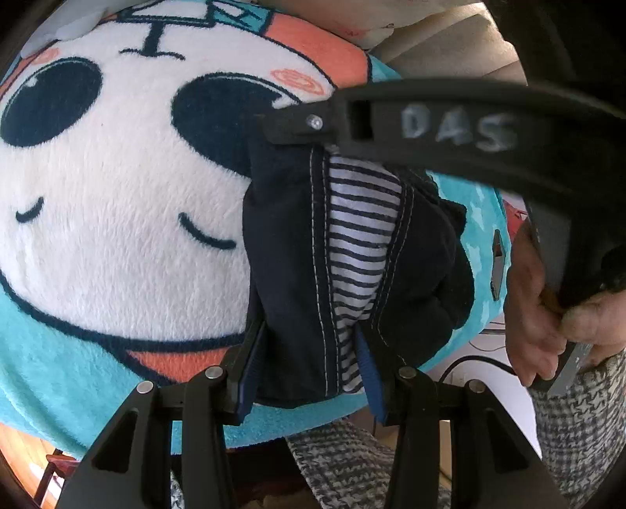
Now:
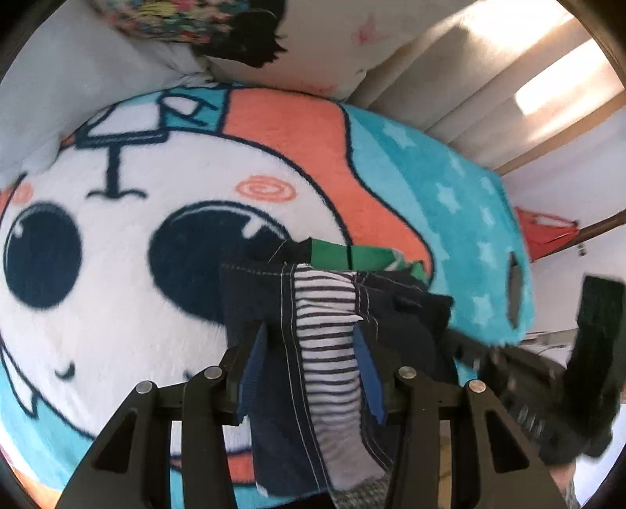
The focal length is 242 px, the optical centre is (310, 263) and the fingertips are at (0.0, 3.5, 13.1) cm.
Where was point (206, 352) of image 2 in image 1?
[212, 196]
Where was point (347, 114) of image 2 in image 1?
[370, 59]
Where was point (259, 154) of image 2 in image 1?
[295, 57]
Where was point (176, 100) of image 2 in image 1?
[224, 5]
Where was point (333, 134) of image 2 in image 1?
[358, 66]
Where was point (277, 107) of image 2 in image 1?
[313, 32]
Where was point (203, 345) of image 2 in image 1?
[210, 189]
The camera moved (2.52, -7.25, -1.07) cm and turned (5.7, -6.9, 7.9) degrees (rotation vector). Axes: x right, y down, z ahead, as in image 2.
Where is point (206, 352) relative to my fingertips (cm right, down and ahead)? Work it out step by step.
Same point in image 1: (212, 196)
Lens distortion: too large to triangulate
Depth by eye ≈ 13.6 cm
Right of the camera ≈ -6.6 cm
Down from the camera ≈ 5.7 cm
From the fingertips = (right, down, depth) − fingertips = (-6.6, 5.7, 13.6) − (0.0, 3.5, 13.1) = (-6.6, 2.2, 0.5) cm
Between the fingers? no
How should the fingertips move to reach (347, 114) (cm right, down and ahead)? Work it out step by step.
Same point in image 1: (370, 59)
Lens distortion: too large to triangulate
Depth by eye ≈ 24.8 cm
Right of the camera ≈ 4.4 cm
Down from the camera ≈ -17.9 cm
From the fingertips = (right, down, depth) − fingertips = (4.4, -17.9, 24.8) − (0.0, 3.5, 13.1) = (4.4, -21.4, 11.7) cm
Between the fingers? no
